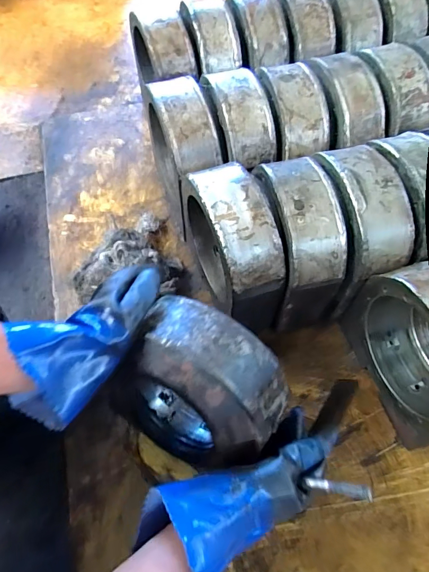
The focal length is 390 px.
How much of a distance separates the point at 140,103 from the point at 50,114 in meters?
0.236

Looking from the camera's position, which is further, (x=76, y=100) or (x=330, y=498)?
(x=76, y=100)

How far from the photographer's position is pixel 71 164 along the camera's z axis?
908 mm

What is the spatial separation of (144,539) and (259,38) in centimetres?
84.3

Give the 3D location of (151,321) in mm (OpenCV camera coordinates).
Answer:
(-74, 42, 453)

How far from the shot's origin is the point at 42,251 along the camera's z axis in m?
0.790

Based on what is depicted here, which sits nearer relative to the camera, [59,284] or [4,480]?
[4,480]

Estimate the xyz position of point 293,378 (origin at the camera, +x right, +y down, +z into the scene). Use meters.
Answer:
(0.132, 0.156, 0.649)

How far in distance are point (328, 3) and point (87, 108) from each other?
617mm

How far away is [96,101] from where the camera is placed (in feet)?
3.382

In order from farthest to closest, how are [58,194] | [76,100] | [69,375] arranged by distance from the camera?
1. [76,100]
2. [58,194]
3. [69,375]

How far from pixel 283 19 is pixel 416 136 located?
14.86 inches

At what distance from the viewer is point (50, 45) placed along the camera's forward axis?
117.3 cm

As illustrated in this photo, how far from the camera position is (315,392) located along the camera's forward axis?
2.120 feet

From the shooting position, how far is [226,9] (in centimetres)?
78.7

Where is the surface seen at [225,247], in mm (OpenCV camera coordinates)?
(15, -51, 507)

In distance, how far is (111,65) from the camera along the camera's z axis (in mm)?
1104

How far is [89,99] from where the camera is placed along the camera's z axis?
3.375 ft

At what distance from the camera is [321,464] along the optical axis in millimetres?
431

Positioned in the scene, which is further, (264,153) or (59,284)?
(59,284)

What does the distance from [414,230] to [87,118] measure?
834 millimetres

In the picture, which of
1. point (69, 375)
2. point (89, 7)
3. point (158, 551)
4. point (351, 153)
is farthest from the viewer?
point (89, 7)

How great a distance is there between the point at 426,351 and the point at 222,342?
1.135 ft
